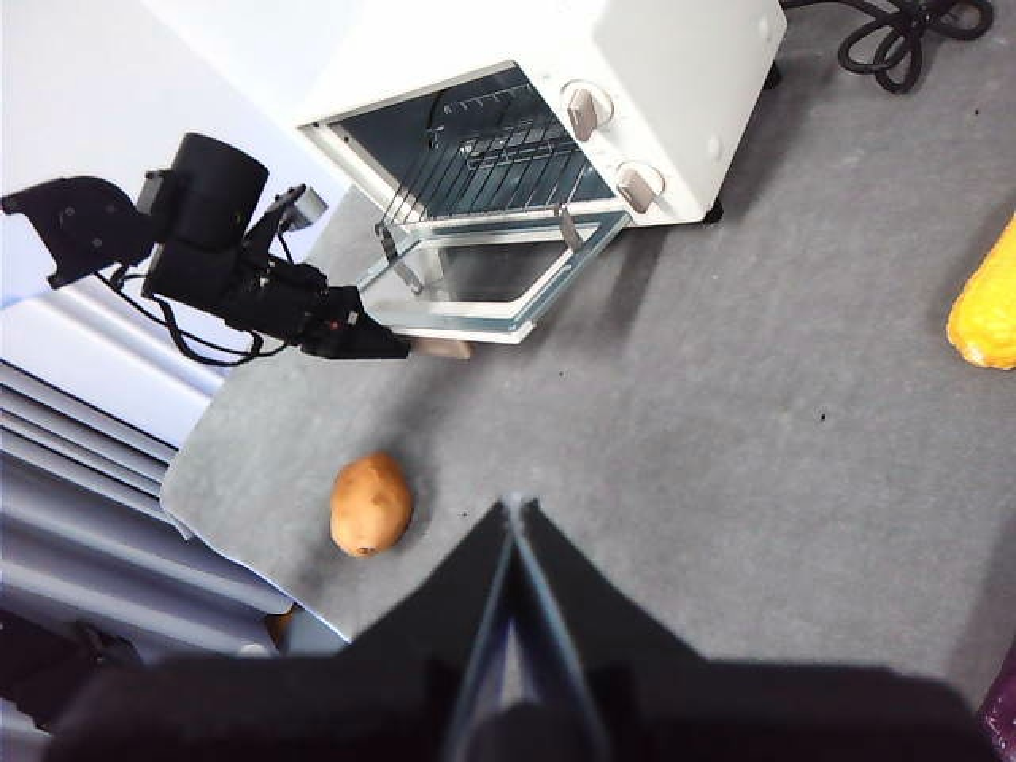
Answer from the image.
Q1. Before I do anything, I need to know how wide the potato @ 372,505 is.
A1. About 6.7 cm

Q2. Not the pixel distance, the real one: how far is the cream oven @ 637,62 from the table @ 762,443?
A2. About 25.4 cm

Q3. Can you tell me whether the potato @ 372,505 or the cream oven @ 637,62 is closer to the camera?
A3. The cream oven

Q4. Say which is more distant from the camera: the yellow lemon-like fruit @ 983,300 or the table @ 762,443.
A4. The table

